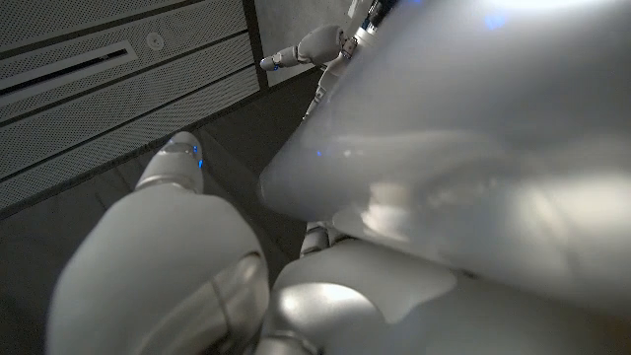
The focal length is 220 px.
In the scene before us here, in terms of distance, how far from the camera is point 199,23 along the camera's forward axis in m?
1.211

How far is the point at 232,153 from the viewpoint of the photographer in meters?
0.687

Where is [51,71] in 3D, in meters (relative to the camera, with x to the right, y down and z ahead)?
(-1.156, -0.458, 0.981)

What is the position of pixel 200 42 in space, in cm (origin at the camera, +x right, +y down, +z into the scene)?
(-63.1, -74.0, 125.8)

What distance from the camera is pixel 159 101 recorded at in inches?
50.17

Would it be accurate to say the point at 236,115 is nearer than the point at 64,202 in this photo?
No

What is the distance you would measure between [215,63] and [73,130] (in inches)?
31.30

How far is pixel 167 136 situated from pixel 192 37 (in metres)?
0.802

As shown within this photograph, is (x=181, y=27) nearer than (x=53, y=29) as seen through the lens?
No

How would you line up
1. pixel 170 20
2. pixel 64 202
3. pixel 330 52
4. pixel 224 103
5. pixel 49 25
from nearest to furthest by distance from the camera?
pixel 330 52 → pixel 64 202 → pixel 49 25 → pixel 170 20 → pixel 224 103

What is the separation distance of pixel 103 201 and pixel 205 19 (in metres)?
1.087

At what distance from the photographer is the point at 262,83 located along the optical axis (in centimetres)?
159.8

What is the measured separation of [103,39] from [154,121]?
40.0 centimetres

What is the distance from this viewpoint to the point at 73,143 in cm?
114.7

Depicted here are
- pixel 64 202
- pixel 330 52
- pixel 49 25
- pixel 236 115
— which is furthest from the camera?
pixel 49 25

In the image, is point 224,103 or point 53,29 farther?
point 224,103

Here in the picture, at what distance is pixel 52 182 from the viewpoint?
3.853 ft

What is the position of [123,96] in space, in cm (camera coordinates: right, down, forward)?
(-99.7, -42.7, 117.0)

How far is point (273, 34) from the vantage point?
1303mm

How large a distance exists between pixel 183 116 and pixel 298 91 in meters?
0.901

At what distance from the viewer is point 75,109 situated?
1089 mm

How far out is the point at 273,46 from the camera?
1358 mm

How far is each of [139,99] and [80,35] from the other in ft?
1.003
